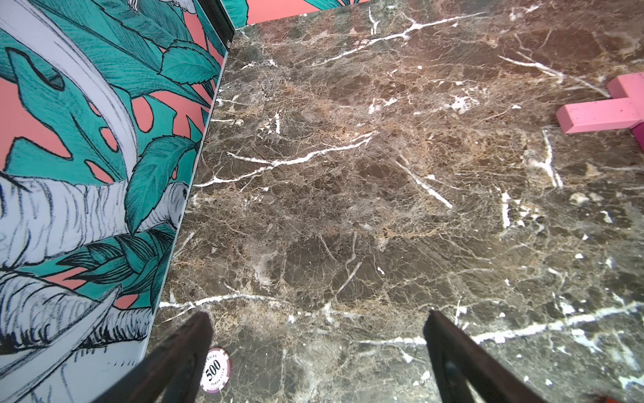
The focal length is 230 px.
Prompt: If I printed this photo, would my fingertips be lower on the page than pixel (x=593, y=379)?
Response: No

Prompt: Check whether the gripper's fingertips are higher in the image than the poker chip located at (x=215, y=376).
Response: Yes

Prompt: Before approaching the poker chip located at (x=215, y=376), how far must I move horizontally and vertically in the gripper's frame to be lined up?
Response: 11.2 cm to the left / 19.4 cm down

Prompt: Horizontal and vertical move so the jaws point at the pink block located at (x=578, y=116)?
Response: 29.6 cm to the right / 4.7 cm up

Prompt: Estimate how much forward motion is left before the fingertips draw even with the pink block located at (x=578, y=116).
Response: About 20.2 cm

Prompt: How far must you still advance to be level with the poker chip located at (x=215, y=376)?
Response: About 7.6 cm

